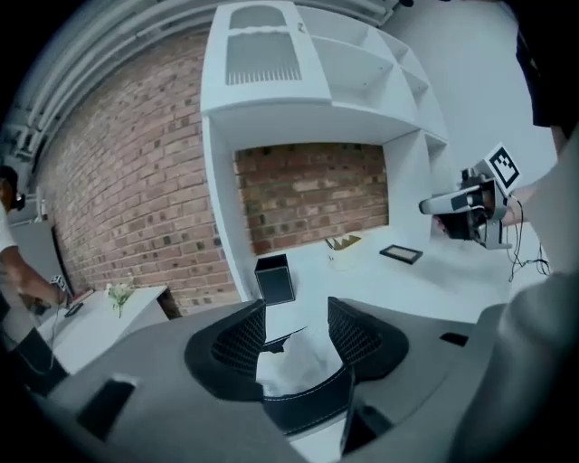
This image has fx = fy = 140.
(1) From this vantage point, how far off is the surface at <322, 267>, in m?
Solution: about 0.514 m
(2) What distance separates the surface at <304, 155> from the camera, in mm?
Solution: about 556 mm
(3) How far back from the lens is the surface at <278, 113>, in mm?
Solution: about 277 mm
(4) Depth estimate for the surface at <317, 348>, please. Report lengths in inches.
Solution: about 8.7 in
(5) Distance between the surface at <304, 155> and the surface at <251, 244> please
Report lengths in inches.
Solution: about 18.2 in
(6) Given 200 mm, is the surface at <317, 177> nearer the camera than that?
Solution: no
